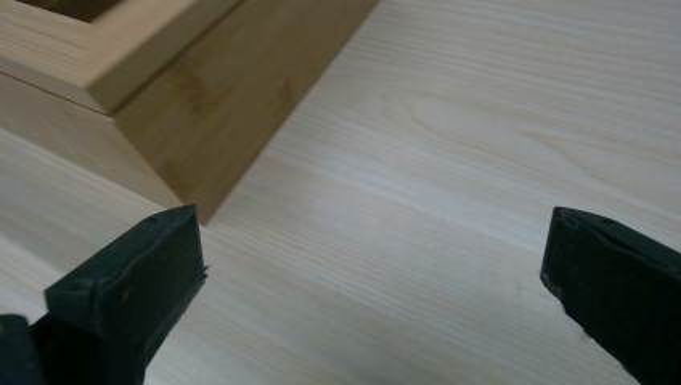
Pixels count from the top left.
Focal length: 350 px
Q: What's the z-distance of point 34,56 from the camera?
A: 0.110 m
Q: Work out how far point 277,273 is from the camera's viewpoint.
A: 0.156 m
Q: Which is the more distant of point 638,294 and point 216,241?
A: point 216,241
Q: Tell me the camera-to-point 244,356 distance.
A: 0.138 m
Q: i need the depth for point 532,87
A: 0.207 m
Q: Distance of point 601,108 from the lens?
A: 0.195 m
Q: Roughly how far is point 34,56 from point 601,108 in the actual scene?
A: 0.259 m
